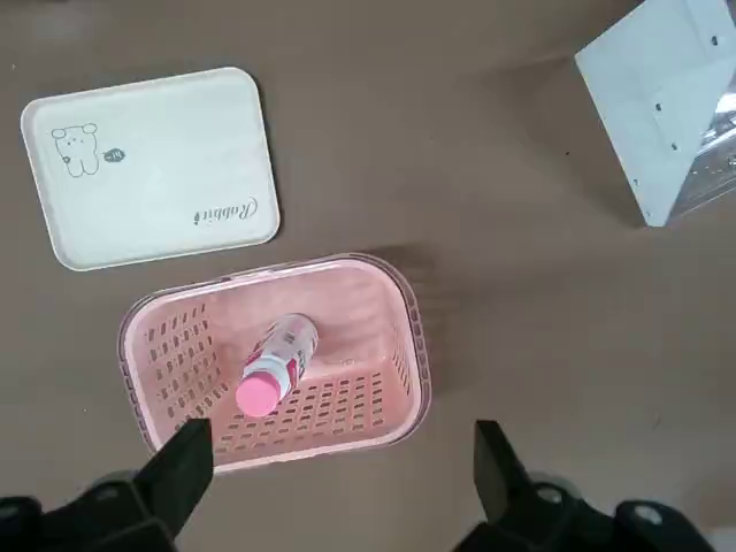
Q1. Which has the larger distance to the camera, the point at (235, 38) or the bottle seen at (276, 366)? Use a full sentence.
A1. Of the pair the point at (235, 38) and the bottle seen at (276, 366), the one farther out is the point at (235, 38).

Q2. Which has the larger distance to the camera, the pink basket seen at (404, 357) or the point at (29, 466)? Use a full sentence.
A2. Of the pair the pink basket seen at (404, 357) and the point at (29, 466), the one farther out is the point at (29, 466).

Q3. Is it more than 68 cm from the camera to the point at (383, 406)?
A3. no

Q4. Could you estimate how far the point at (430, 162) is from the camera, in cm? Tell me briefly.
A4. The depth of the point at (430, 162) is 57.3 cm.

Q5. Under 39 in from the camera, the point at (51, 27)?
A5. yes

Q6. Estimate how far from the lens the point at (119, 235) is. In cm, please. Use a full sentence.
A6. The distance between the lens and the point at (119, 235) is 58.8 cm.

